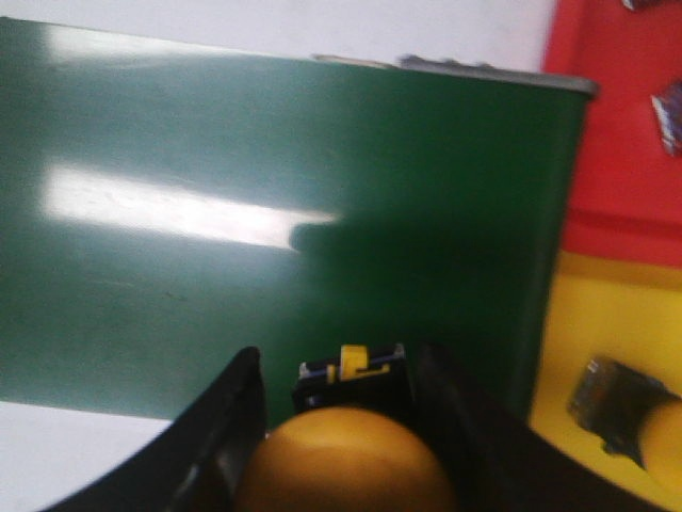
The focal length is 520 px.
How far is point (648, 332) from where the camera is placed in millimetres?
275

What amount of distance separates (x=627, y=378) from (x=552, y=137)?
0.395ft

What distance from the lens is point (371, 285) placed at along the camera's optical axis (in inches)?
8.20

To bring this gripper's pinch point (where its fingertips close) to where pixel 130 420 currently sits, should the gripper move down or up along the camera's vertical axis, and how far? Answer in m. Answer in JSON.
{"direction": "down", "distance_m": 0.061}

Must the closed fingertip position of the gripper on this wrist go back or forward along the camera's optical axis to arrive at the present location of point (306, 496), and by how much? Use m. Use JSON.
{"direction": "back", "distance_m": 0.034}

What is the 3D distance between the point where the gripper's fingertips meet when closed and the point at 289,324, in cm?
9.4

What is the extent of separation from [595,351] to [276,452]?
23.7 cm

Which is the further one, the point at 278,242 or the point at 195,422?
the point at 278,242

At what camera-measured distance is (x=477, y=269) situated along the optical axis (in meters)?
0.21

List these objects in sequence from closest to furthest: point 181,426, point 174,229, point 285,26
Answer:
point 181,426, point 174,229, point 285,26

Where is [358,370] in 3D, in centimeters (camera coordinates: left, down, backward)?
(-0.5, 2.8, -11.7)

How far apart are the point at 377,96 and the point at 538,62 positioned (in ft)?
0.39

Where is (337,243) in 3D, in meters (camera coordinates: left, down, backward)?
(0.000, 0.000, -0.208)

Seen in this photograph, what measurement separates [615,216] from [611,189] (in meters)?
0.01

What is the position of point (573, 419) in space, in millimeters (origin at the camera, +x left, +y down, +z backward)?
(-123, 91, -275)

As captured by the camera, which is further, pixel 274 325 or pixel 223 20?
pixel 223 20

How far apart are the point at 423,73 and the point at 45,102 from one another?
0.15 metres

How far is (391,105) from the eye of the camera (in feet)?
0.68

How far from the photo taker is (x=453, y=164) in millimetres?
208

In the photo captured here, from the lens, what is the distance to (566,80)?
8.13 inches

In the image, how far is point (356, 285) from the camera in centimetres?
20.8

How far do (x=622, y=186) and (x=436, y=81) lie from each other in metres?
0.13

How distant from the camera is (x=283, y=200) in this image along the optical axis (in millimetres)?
208

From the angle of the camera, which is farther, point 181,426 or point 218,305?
point 218,305

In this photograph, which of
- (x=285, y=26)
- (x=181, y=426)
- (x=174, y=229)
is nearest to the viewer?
(x=181, y=426)

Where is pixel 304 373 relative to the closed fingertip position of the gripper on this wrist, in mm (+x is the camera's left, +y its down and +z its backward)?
(11, -1, -10)

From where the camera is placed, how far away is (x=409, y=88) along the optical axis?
8.12 inches
